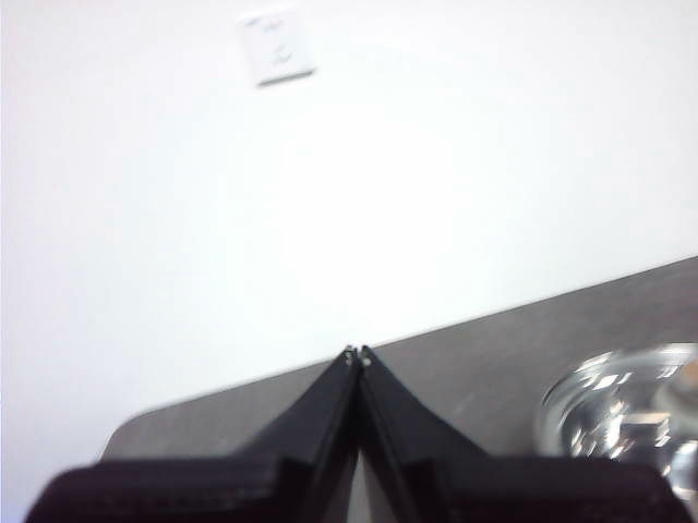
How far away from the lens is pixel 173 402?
2.746 ft

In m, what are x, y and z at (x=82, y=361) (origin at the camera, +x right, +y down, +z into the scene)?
(-0.432, 0.156, 0.783)

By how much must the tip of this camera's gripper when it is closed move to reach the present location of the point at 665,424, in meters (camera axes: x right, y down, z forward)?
(0.231, 0.095, 0.238)

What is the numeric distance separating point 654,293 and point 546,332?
0.19m

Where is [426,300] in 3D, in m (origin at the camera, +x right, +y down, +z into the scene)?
(0.124, 0.068, 0.877)

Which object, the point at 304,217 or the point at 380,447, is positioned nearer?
the point at 380,447

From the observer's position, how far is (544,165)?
0.84 meters

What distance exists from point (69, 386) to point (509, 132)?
0.81m

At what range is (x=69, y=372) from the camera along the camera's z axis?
30.87 inches

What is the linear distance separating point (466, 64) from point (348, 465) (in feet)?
2.52

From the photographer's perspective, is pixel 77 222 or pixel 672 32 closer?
pixel 77 222

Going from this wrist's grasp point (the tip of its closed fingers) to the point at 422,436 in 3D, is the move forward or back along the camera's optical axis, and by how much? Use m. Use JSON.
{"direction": "back", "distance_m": 0.049}

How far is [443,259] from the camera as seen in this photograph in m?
0.86

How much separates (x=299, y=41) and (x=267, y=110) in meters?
0.11

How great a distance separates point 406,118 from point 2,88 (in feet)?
1.94

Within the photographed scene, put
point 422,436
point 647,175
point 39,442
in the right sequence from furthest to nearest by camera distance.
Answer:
point 647,175, point 39,442, point 422,436

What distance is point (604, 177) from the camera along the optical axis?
86.8 cm

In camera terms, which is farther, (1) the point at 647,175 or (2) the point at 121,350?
(1) the point at 647,175

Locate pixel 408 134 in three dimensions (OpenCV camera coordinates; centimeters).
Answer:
(8.2, -20.3, 78.7)

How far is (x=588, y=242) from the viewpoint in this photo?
908 mm

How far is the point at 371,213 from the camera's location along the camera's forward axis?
2.656 ft

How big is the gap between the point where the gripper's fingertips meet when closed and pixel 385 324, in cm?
74.7

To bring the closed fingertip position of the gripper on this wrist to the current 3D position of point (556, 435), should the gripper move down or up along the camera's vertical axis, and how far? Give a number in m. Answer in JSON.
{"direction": "down", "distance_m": 0.109}

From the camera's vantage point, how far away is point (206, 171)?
75.8cm

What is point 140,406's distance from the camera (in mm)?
820

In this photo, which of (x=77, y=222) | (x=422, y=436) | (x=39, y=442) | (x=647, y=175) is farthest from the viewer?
(x=647, y=175)

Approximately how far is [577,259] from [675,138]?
0.26 meters
